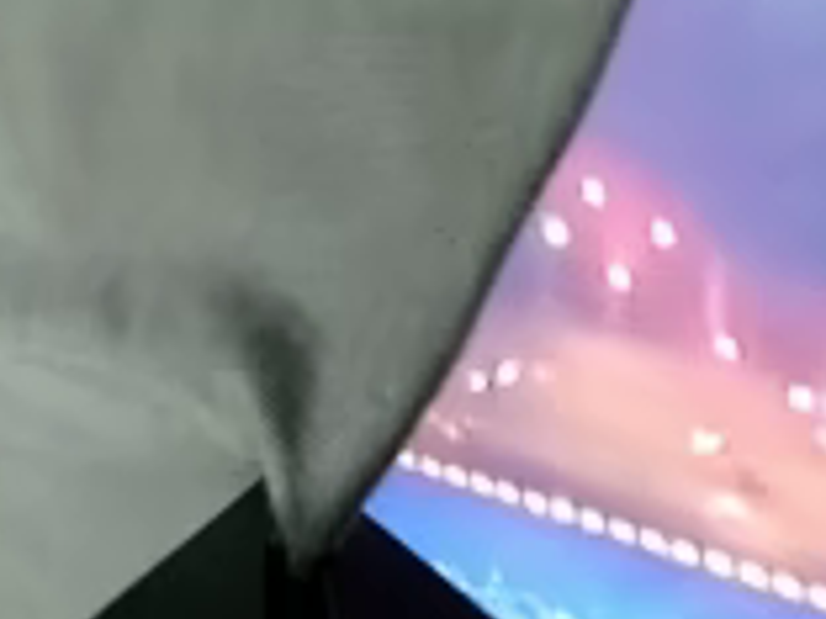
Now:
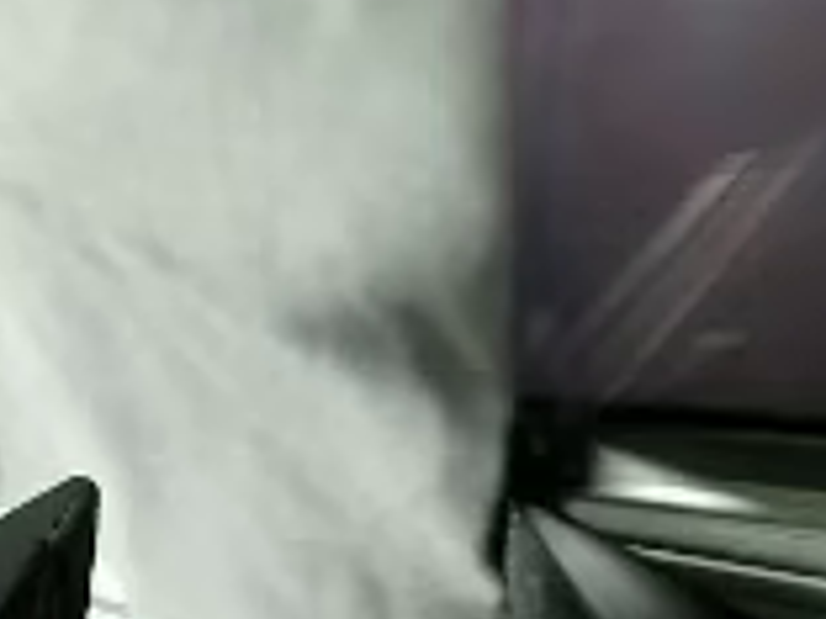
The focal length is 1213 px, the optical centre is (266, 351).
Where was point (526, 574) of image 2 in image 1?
on the gripper
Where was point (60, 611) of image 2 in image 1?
on the gripper
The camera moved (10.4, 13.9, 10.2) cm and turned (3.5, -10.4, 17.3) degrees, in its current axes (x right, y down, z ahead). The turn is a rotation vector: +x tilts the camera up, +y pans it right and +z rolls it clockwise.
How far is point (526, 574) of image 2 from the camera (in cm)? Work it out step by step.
In image 1: it moves with the camera, so can't triangulate
Estimated depth ≈ 15.2 cm
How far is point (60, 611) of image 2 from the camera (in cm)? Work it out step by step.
In image 1: it moves with the camera, so can't triangulate
Estimated depth ≈ 14.8 cm
